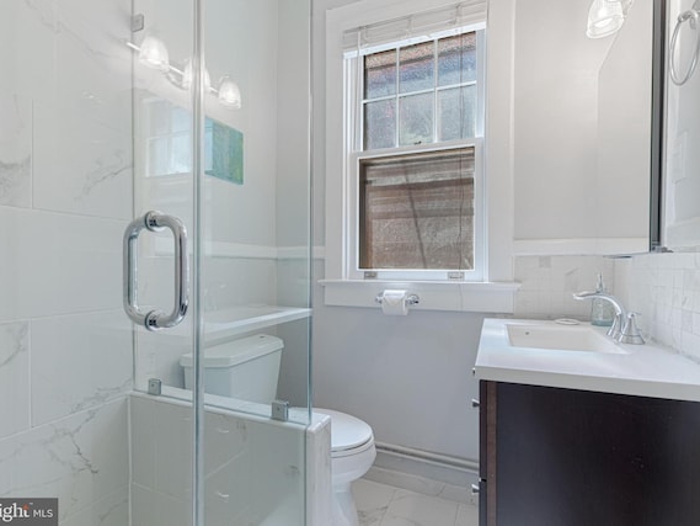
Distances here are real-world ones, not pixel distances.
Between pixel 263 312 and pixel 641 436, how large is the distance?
112 cm

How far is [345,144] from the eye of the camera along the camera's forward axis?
73.0 inches

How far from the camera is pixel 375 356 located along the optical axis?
5.75 ft

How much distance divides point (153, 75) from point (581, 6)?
163cm

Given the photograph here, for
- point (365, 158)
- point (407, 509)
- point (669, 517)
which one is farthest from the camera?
point (365, 158)

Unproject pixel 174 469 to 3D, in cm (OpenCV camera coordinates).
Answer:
(-54, 63, 117)

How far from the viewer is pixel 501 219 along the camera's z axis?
5.05ft

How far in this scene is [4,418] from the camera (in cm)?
94

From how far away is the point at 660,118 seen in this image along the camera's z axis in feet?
3.28

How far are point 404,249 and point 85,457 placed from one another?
4.50 feet

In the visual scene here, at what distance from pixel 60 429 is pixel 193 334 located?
0.40 meters

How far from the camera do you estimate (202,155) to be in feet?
4.18

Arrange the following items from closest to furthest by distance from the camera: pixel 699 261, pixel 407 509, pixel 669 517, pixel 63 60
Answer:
pixel 669 517
pixel 699 261
pixel 63 60
pixel 407 509

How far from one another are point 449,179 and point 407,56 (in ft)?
2.10

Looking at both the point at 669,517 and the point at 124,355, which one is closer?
the point at 669,517

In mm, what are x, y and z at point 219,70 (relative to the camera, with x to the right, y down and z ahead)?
(-473, -701, 1381)

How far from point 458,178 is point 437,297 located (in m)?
0.56

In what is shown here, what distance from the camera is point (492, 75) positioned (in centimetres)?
154

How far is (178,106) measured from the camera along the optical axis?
1329 mm

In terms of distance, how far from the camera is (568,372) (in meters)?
0.81

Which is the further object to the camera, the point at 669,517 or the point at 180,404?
the point at 180,404

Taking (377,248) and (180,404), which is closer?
(180,404)

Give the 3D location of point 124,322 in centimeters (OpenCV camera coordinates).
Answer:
(-71, 19, 120)
